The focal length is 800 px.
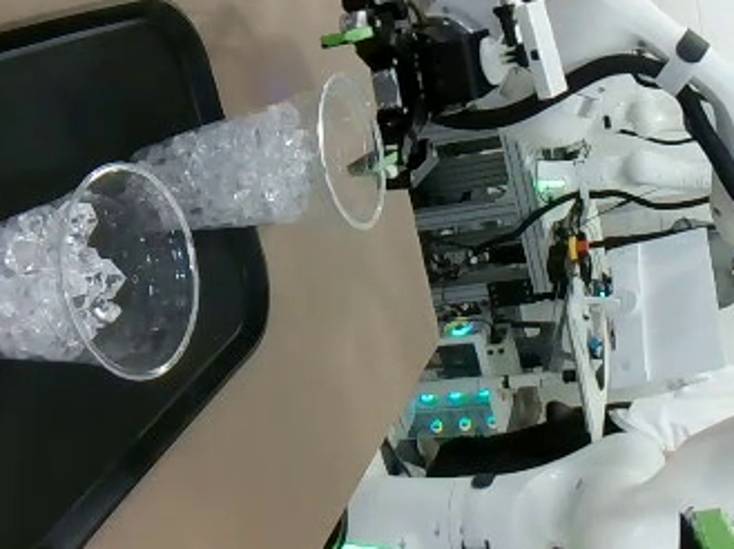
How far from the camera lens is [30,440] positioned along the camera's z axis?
405mm

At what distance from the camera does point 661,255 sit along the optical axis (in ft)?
8.989

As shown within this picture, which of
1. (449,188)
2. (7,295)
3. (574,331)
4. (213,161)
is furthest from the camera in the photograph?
(449,188)

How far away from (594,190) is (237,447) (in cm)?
233.4

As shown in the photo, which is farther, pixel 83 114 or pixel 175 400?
pixel 175 400

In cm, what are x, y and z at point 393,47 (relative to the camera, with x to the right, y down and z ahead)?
(1.7, -16.9, 58.4)

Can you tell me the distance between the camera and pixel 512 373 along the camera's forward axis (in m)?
3.118

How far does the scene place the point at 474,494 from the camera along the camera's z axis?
0.920m

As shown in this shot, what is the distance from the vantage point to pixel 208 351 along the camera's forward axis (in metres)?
0.570

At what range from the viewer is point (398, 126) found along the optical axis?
59.8cm

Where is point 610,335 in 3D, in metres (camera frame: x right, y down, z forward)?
(0.841, 0.209, 2.693)

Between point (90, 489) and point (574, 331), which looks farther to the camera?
point (574, 331)

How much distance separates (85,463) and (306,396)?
0.284m

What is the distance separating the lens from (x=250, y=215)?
47.4 centimetres

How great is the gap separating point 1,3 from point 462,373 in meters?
2.752

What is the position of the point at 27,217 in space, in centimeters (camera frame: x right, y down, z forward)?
(-15.3, -2.7, 34.0)

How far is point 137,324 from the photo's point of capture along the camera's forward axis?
0.376m

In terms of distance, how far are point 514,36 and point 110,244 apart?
0.380 meters

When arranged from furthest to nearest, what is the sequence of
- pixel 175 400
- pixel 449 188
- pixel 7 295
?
pixel 449 188, pixel 175 400, pixel 7 295

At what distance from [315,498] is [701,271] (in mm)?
2242

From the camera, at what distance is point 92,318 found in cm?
37.1

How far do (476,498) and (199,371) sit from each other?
1.558 ft

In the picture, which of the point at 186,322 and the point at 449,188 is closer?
the point at 186,322
